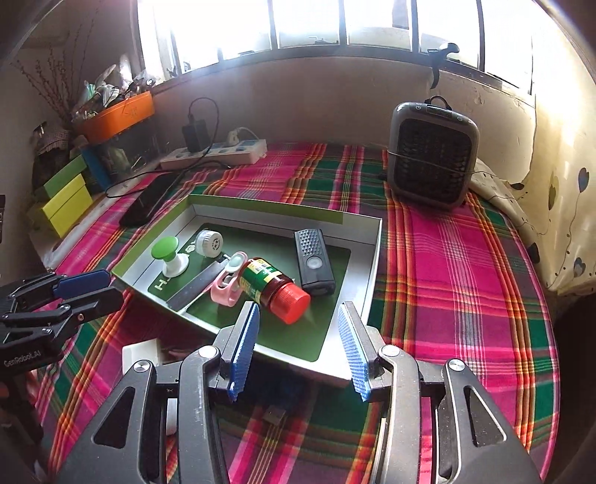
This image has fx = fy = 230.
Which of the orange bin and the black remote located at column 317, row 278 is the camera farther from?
The orange bin is deeper.
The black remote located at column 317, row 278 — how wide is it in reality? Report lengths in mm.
I'd estimate 26 mm.
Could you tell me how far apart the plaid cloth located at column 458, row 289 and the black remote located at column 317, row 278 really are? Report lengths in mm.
They're about 141 mm apart.
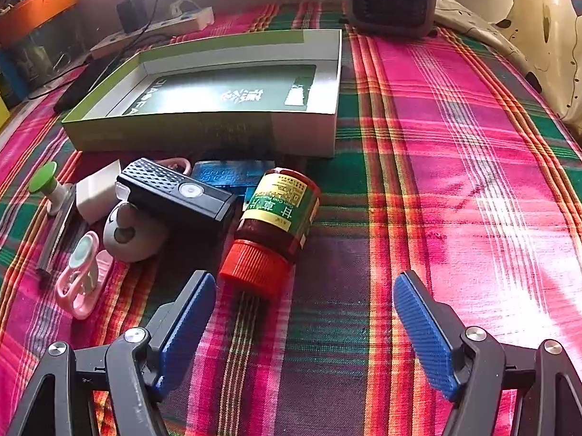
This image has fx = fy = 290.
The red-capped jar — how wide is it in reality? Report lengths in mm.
I'd estimate 30 mm.
